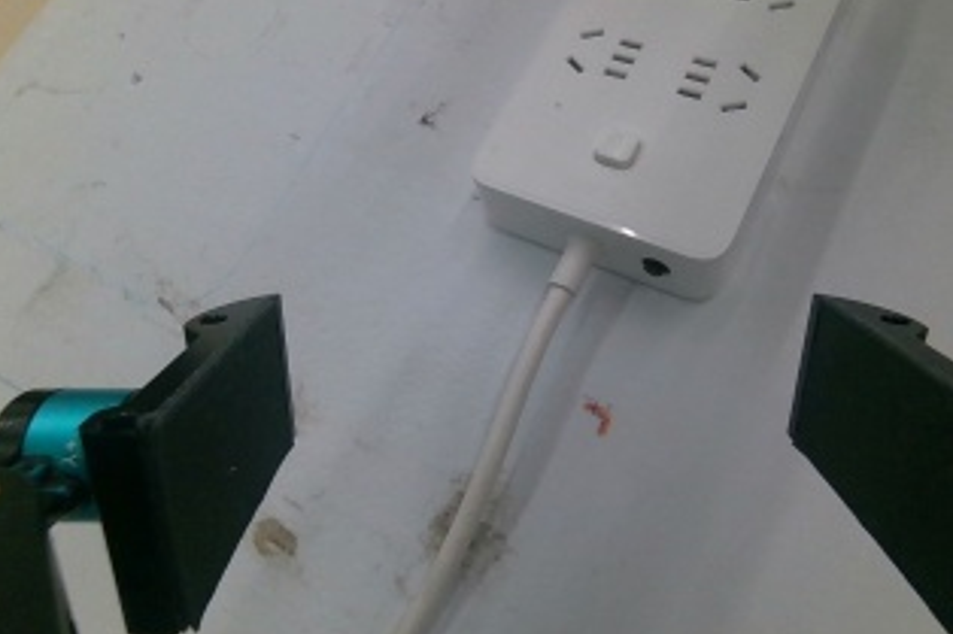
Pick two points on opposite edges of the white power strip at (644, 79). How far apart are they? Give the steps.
Physical size ≈ 8.4 cm
Opposite edges: (549, 36), (779, 140)
Size in the image = √((779 - 549)² + (140 - 36)²) = 252 px
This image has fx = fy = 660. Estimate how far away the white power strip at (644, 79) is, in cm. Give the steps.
Distance from the camera = focal length × physical size / size in the image = 660 × 8.4 / 252 = 22.0 cm
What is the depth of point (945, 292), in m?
0.20
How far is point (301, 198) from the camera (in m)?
0.26
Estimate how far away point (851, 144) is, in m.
0.22
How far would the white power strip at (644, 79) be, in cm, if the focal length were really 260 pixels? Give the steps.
Distance from the camera = focal length × physical size / size in the image = 260 × 8.4 / 252 = 8.7 cm
